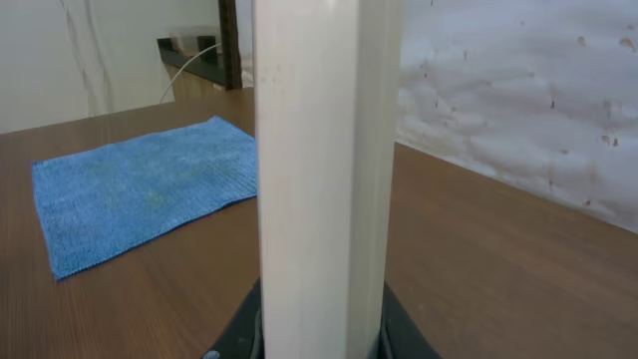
Input: Which is closest to the camera between the spot at (188, 210) and the spot at (336, 272)? Format: JSON
Output: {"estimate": "spot at (336, 272)"}
Input: Please tell me the depth of the spot at (17, 172) as seen from the camera. Answer in cm. Format: JSON
Output: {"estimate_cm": 47.8}
Input: Which one is more distant from the lens: the spot at (208, 42) or the spot at (74, 226)? Format: JSON
Output: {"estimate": "spot at (208, 42)"}
Input: Give me the range from the camera to the spot at (469, 49). Answer in cm. Format: JSON
Output: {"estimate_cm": 42.5}
Input: How far do you reckon the spot at (208, 42) is from the spot at (489, 197), in cm? Format: JSON
Output: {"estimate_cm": 120.8}
Input: Find the depth of the spot at (489, 197). Answer in cm. Format: JSON
Output: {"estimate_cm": 38.8}
Input: Checking: how far is the spot at (74, 226) from the spot at (336, 272), in cm? Format: JSON
Output: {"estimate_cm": 40.3}
